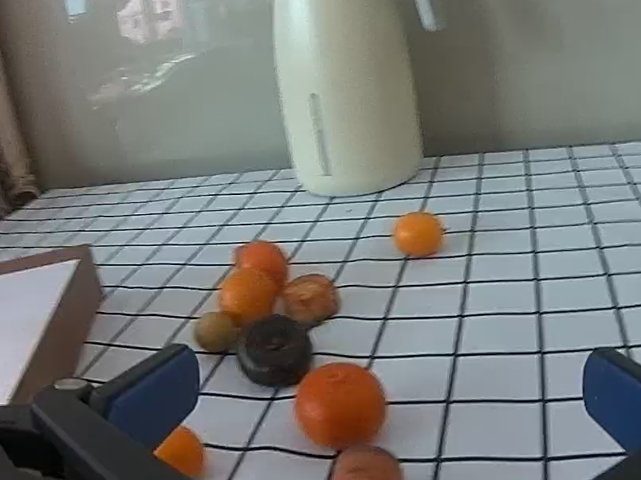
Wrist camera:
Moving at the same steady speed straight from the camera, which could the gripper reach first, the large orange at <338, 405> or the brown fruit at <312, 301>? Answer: the large orange
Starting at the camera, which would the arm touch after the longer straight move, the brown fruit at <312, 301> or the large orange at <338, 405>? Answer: the brown fruit
